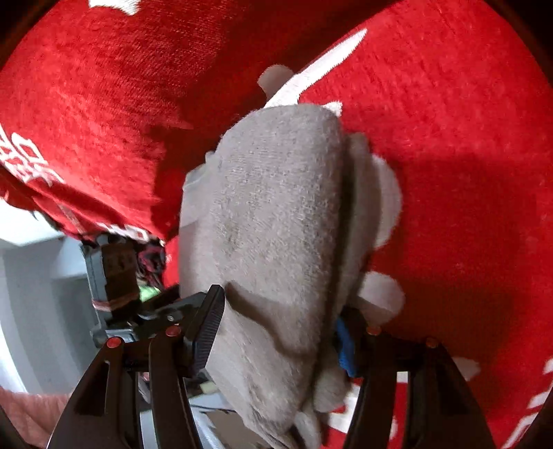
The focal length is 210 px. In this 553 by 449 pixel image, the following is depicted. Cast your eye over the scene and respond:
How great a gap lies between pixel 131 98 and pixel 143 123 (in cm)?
3.6

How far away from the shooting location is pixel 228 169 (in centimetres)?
13.7

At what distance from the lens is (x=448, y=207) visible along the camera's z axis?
67 mm

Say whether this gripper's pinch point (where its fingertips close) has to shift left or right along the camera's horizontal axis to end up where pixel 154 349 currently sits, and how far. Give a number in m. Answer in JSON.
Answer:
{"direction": "left", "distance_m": 0.046}

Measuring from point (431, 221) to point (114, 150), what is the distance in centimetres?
29.5

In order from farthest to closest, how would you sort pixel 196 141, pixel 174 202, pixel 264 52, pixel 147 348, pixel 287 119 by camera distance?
pixel 174 202 → pixel 196 141 → pixel 264 52 → pixel 287 119 → pixel 147 348

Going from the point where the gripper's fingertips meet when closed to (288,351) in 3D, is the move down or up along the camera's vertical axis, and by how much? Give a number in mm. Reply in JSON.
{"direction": "down", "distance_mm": 21}

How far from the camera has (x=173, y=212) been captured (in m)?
0.446

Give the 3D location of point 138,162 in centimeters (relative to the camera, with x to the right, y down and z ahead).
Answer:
(-17.0, -9.3, 21.9)

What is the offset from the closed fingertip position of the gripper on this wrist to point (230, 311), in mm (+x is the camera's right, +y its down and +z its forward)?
(-29, 14, 6)

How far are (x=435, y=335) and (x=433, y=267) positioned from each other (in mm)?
32

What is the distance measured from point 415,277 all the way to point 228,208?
0.115 m

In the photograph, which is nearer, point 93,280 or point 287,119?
point 287,119

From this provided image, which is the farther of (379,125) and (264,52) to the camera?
(264,52)

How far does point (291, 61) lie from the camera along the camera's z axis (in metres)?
0.130

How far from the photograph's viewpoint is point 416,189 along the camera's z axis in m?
0.079

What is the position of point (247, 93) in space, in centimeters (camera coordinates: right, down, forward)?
(-2.4, -13.2, 16.7)

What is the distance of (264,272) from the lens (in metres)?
0.106

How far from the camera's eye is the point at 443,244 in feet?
0.228

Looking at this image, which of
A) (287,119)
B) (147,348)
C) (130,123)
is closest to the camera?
(147,348)

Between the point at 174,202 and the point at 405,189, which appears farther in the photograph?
the point at 174,202

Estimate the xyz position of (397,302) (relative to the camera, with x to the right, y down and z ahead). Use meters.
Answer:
(0.060, 0.032, 0.087)

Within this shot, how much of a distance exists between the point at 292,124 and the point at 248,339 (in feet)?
0.398

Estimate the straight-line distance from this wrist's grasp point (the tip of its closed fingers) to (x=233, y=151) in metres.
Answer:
0.097

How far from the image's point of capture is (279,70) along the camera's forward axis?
14.1 cm

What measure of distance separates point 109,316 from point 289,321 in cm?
19.9

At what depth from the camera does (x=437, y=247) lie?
0.236 feet
